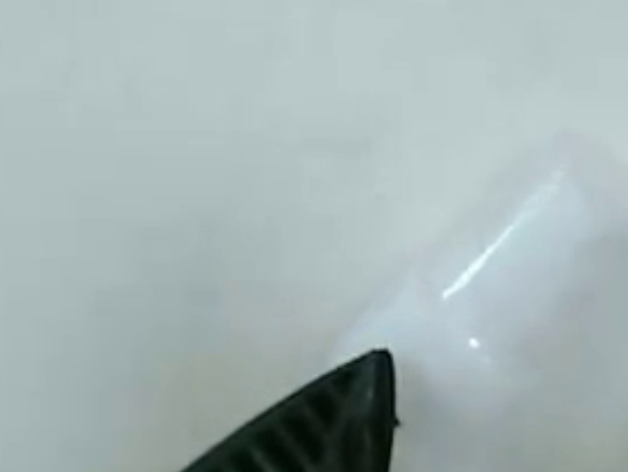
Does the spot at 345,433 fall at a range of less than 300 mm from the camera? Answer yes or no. yes
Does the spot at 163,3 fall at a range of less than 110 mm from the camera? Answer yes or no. no
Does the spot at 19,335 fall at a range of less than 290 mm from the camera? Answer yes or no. yes
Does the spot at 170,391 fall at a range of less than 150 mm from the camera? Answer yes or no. no
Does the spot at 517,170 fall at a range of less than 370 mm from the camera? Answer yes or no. yes
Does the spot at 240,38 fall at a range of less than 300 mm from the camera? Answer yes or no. yes
